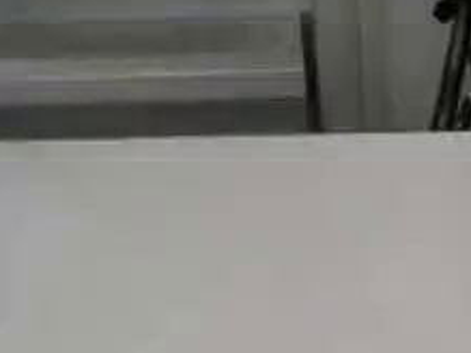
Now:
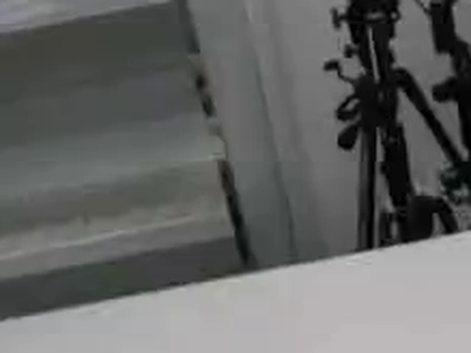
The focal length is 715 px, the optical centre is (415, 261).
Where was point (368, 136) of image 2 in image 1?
[467, 11]
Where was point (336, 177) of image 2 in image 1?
[418, 56]
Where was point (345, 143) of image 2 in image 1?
[441, 14]
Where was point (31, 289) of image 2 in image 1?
[82, 120]
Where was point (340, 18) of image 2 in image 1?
out of view
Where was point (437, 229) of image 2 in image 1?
out of view
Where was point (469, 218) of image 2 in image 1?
out of view
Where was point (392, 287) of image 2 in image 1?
out of view
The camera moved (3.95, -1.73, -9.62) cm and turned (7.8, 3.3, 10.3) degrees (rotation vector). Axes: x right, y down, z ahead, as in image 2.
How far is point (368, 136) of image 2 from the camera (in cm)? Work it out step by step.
Match in image 1: (467, 11)
Lens distortion: small
With the camera's turn undone = (467, 11) rotated by (-7.8, -3.3, -10.3) degrees = (389, 114)
Disparity in y = 114 - 136 = -22 px
Pixels from centre = 114 - 261 = -147 px
Depth = (focal length × move down - pixels from centre × move ahead) / disparity = (715 × (-1.73) - (-147) × (-9.62)) / (-22) = (-1236.95 - 1414.14) / (-22) = -2651.09 / (-22) = 120.5 cm
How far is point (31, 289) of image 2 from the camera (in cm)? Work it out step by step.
Match in image 1: (82, 120)
Lens distortion: small
With the camera's turn undone = (82, 120) rotated by (-7.8, -3.3, -10.3) degrees = (23, 282)
Disparity in x = 23 - 31 = -8 px, too small to triangulate
Depth ≈ 148.0 cm
